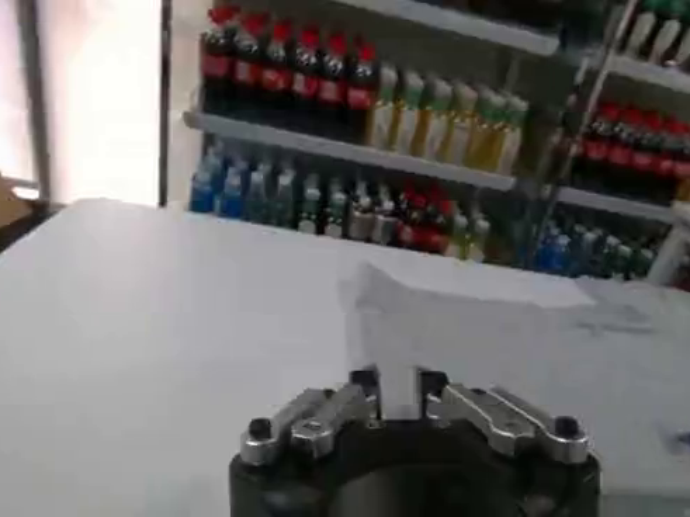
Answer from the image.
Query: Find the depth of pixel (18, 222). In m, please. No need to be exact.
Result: 1.89 m
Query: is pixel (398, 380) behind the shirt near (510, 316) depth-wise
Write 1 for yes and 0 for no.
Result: 0
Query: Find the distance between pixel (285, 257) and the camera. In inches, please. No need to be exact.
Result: 19 in
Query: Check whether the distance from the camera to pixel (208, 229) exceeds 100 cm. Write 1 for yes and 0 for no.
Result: 0
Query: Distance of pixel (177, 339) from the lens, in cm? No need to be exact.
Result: 34 cm
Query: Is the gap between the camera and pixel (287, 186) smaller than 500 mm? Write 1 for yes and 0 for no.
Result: 0
